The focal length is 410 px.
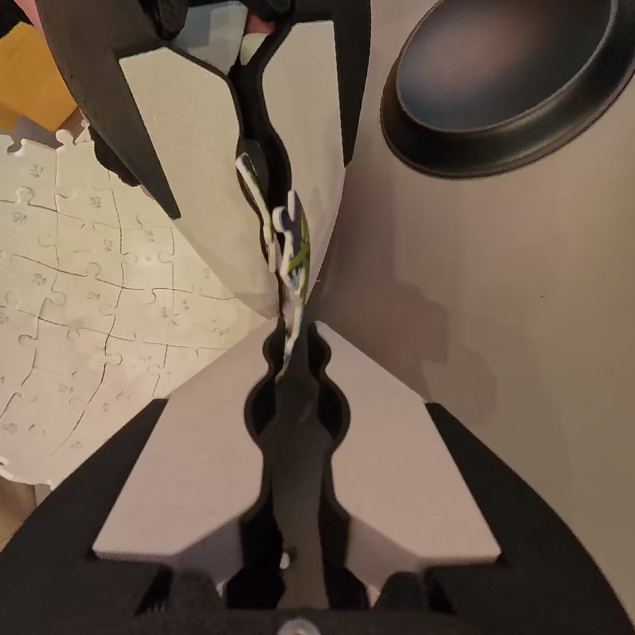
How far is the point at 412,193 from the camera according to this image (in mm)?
177

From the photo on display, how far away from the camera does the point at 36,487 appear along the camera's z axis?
9.91 inches

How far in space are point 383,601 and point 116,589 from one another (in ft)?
0.12

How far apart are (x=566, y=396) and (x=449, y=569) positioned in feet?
0.30

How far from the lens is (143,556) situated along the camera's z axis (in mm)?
58

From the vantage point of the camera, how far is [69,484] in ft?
0.23

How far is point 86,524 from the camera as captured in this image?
2.44 inches

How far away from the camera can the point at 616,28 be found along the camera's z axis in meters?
0.15

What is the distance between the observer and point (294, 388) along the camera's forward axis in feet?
0.57

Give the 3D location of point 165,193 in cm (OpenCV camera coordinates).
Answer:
(-4.5, -3.5, 12.4)

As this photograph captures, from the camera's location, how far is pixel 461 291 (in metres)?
0.15

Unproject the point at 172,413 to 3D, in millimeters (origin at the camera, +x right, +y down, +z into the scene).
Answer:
(-32, 22, 88)

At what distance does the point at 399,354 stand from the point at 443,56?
11.8 cm

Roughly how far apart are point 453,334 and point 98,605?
0.430 ft

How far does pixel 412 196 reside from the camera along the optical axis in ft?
0.58

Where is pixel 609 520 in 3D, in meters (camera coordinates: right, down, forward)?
(0.082, 0.058, 0.113)
